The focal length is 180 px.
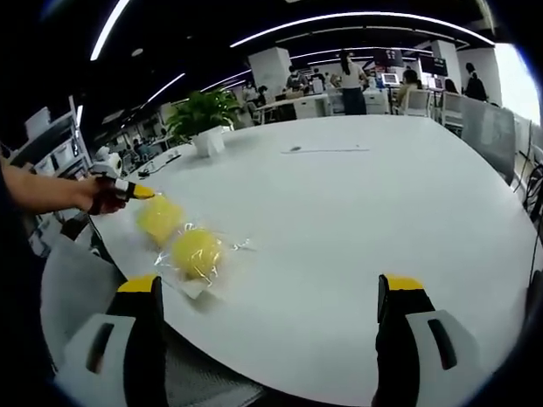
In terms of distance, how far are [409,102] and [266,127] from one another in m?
1.945

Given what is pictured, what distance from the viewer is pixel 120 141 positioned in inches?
169.34

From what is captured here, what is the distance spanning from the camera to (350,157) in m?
0.460

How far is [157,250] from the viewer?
0.326 meters

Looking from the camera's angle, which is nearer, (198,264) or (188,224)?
(198,264)

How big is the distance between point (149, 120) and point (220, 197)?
6532 mm

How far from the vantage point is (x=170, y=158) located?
3.646 feet

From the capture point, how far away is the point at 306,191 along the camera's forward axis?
37.4 cm

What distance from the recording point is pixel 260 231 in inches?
12.07

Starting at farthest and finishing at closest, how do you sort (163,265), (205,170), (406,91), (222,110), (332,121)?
(406,91) → (332,121) → (222,110) → (205,170) → (163,265)

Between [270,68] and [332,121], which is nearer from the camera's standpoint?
[332,121]

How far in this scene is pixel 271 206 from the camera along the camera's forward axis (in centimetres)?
36.1

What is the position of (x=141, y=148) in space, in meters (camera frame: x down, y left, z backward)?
(-1.735, 4.219, -4.687)

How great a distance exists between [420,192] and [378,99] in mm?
2905

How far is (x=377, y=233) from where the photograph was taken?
9.19 inches

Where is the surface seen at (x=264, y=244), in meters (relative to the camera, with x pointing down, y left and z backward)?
(0.063, 0.011, -0.281)

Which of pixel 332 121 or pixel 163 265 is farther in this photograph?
pixel 332 121

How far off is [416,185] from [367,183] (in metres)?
0.111

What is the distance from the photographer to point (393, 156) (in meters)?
0.407

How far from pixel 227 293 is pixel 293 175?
316 millimetres

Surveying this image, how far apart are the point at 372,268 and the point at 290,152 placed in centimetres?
48.0

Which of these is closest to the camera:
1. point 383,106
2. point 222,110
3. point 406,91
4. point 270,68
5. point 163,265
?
point 163,265

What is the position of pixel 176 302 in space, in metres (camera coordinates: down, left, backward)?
(0.146, 0.137, -0.213)
